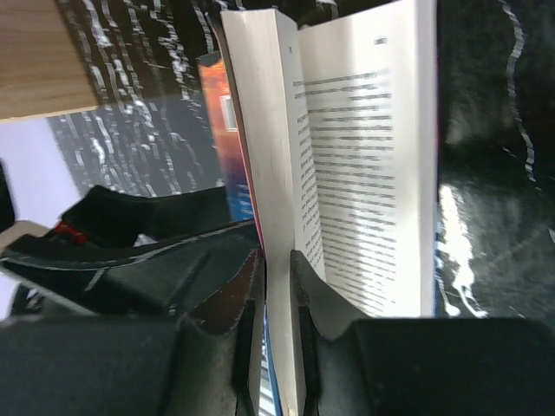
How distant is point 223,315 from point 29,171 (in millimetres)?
823

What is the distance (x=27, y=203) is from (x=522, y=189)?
0.848m

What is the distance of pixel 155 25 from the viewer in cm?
29.0

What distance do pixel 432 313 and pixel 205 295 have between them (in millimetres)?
128

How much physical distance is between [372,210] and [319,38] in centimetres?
9.2

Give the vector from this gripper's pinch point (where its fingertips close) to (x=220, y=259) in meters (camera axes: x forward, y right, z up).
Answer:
(0.030, -0.030, -0.006)

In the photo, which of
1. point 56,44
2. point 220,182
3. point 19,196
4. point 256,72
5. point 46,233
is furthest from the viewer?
point 19,196

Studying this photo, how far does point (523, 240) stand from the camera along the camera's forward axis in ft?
0.487

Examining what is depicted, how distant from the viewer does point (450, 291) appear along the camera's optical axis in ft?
0.597

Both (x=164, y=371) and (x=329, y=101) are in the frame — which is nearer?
(x=164, y=371)

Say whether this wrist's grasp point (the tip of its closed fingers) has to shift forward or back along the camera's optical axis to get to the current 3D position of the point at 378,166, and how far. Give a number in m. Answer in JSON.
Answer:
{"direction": "forward", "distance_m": 0.019}

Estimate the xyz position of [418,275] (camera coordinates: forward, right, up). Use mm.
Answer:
(179, 73, -34)

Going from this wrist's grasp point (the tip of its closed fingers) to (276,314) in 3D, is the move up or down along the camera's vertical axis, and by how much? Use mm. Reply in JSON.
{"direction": "down", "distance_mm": 26}

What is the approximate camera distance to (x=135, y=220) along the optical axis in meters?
0.260

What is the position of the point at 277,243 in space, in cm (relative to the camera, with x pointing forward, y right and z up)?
(14.4, -0.1, -1.4)

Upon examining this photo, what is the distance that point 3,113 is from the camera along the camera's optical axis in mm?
381

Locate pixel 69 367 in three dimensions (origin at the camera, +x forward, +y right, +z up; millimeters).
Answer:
(31, -20, -14)

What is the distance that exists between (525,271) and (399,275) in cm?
5.6

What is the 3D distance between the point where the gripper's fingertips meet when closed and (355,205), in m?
0.057

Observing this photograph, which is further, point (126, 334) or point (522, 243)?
point (522, 243)

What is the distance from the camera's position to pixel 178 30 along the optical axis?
0.270 meters

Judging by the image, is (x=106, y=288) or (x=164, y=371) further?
(x=106, y=288)

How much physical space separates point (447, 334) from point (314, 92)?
16.2 centimetres

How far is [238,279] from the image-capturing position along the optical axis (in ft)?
0.349

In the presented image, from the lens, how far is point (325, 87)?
0.566ft

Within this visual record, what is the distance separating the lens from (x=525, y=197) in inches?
5.59

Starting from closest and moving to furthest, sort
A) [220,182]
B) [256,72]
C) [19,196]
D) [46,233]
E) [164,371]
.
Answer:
[164,371] < [256,72] < [46,233] < [220,182] < [19,196]
